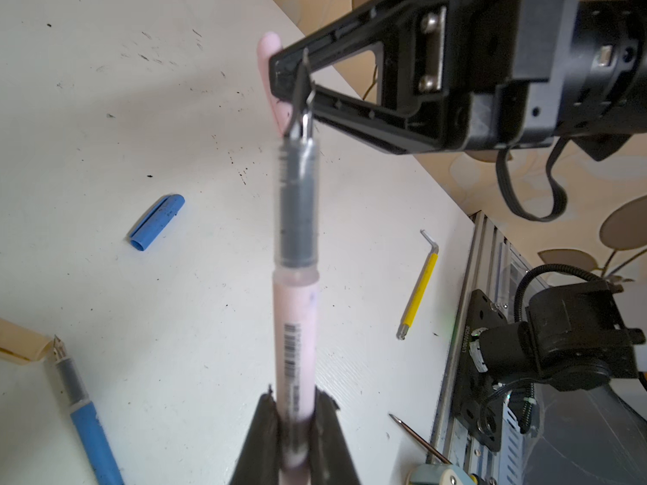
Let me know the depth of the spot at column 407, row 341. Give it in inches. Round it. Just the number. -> 14
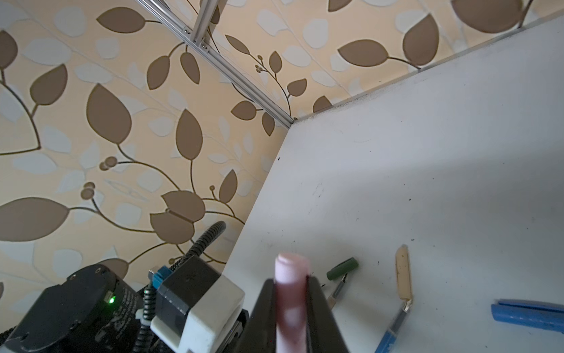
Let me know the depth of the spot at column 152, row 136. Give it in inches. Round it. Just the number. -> 27
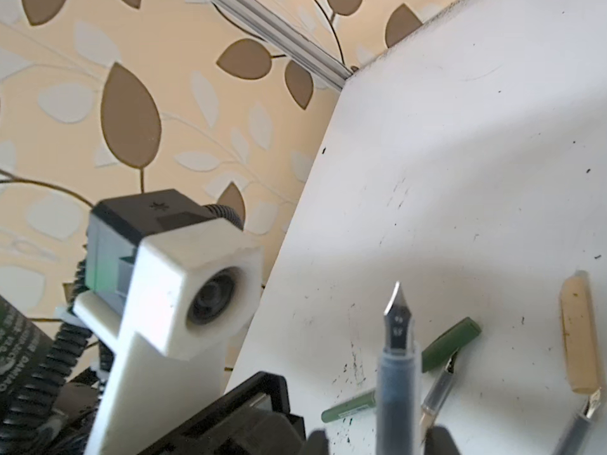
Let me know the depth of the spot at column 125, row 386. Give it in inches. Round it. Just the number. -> 6
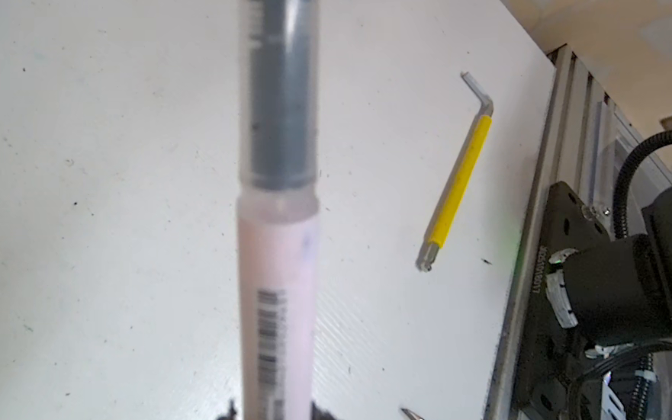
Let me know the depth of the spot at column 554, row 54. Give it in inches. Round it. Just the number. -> 24
